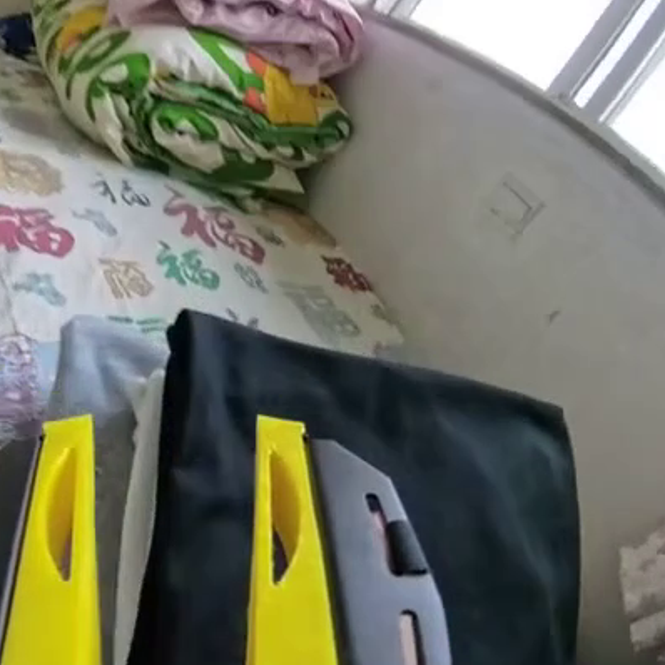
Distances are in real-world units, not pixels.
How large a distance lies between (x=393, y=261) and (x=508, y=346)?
0.476m

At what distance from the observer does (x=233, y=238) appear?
1260 millimetres

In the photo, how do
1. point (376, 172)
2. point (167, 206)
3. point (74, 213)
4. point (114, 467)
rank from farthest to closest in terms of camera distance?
point (376, 172)
point (167, 206)
point (74, 213)
point (114, 467)

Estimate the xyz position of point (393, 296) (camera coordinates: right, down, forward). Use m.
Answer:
(0.204, -0.121, 1.606)

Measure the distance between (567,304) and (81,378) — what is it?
1.214 m

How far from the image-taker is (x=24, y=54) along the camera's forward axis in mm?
1601

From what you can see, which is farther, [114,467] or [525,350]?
[525,350]

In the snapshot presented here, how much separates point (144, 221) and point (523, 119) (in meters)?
1.078

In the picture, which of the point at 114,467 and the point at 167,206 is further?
the point at 167,206

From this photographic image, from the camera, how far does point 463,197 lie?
56.38 inches

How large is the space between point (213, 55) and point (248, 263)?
0.624 metres

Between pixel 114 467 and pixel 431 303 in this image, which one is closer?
pixel 114 467

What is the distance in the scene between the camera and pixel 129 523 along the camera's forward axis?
0.306 metres

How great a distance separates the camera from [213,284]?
0.980m

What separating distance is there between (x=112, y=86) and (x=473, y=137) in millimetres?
1020

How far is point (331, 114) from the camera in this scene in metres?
1.607

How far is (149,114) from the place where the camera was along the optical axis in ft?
3.858

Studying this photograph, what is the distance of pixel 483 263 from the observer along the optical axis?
4.583 ft

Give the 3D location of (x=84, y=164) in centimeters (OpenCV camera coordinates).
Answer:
(-60.5, -46.7, 108.3)

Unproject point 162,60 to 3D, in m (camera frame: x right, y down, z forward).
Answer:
(-0.389, -0.742, 1.116)

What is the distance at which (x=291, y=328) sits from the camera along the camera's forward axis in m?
1.057

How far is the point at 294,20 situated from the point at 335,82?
0.382m

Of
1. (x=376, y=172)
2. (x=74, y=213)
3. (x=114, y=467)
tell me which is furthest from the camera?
(x=376, y=172)
